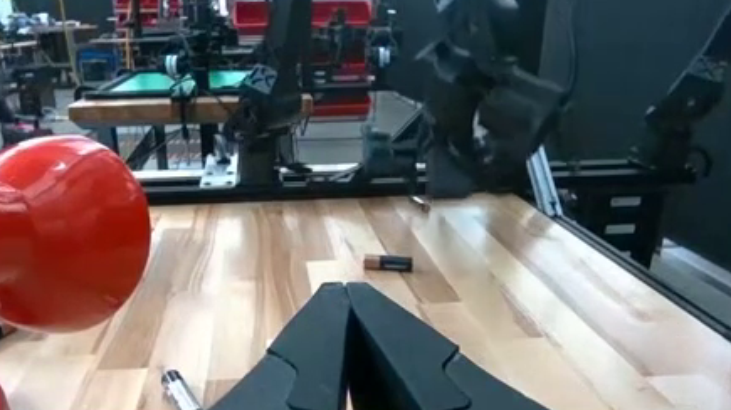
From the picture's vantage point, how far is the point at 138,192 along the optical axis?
317 millimetres

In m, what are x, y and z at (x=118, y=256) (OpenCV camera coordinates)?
(-0.143, 0.030, 0.301)

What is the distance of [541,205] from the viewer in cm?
71.4

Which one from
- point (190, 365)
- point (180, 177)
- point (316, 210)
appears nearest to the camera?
point (190, 365)

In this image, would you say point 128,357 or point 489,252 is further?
point 489,252

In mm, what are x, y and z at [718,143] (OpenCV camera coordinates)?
(903, -157, 1513)

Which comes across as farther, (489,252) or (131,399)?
(489,252)

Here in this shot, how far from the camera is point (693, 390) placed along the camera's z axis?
0.402m

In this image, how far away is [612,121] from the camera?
180.2 centimetres

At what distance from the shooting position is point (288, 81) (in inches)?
27.87

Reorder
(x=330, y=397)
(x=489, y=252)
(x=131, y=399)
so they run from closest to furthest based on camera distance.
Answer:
(x=330, y=397) < (x=131, y=399) < (x=489, y=252)

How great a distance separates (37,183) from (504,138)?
43.7 cm

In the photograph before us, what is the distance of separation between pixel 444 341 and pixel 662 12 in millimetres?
1804

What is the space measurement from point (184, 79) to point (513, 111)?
1.123m

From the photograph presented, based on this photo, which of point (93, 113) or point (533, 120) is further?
point (93, 113)

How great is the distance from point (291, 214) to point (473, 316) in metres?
0.304

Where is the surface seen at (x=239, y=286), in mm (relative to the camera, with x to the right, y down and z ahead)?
(-123, 79, 517)

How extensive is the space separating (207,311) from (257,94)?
1.088ft

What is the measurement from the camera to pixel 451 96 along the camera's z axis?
0.587 metres

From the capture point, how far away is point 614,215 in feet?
2.697

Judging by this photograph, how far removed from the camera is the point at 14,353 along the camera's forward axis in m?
0.394

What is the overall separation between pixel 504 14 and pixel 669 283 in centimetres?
29.8

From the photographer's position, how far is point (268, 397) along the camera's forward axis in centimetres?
6.0
